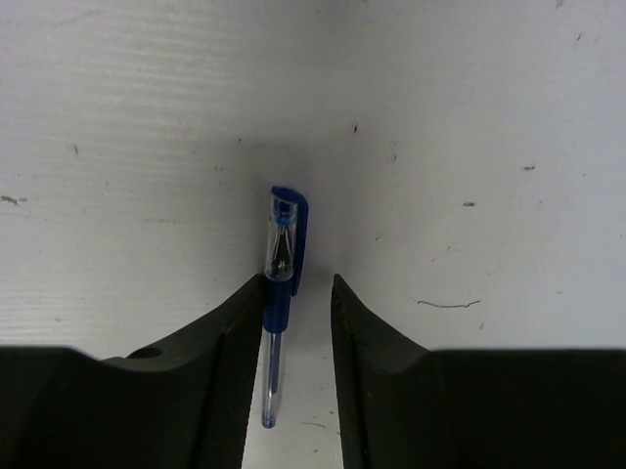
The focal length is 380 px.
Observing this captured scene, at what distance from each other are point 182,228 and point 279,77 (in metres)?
0.060

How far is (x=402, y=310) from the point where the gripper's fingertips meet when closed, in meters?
0.050

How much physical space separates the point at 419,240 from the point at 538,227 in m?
0.046

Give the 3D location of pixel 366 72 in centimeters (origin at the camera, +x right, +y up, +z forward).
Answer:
(1.4, 4.6, 10.4)

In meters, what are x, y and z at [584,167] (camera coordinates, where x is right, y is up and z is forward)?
(0.093, 0.025, 0.130)

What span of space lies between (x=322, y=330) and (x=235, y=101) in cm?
10.5

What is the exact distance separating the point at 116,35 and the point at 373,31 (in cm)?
6.4

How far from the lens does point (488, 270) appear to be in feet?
0.514

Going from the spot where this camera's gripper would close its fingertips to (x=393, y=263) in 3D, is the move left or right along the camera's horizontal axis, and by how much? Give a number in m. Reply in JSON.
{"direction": "right", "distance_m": 0.038}

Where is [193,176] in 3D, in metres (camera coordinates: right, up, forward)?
(-0.037, 0.020, 0.119)

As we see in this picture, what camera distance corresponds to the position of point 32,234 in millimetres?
127

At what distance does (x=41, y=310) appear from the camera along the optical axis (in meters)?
0.149

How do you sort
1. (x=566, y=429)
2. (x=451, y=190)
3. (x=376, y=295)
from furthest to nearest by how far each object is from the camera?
(x=376, y=295) > (x=451, y=190) > (x=566, y=429)

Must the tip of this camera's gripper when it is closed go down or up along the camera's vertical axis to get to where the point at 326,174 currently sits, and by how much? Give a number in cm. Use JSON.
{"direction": "up", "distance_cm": 3.8}

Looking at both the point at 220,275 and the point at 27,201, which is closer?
the point at 27,201

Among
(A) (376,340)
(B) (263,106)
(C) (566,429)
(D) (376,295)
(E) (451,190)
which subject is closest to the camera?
(C) (566,429)

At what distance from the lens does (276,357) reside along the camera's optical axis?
7.05 inches

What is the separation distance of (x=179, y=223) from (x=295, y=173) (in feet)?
0.142

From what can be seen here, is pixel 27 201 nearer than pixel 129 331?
Yes

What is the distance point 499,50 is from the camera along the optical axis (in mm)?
103

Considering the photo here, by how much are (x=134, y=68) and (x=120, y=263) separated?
2.76 inches

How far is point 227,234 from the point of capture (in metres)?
0.134

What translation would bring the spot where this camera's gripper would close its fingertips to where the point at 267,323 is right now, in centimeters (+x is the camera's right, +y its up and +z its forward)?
(-1.2, -1.7, 0.3)

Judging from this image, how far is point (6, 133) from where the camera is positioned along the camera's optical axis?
106mm

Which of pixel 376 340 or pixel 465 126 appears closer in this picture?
pixel 376 340

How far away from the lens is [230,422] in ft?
0.289

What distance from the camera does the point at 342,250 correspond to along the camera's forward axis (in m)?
0.143
